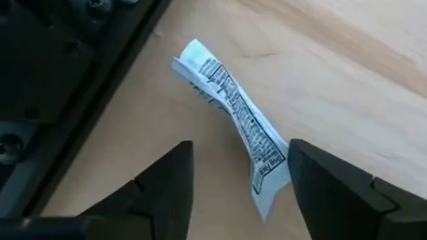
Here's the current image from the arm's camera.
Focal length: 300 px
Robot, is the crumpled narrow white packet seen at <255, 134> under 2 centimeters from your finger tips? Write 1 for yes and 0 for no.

1

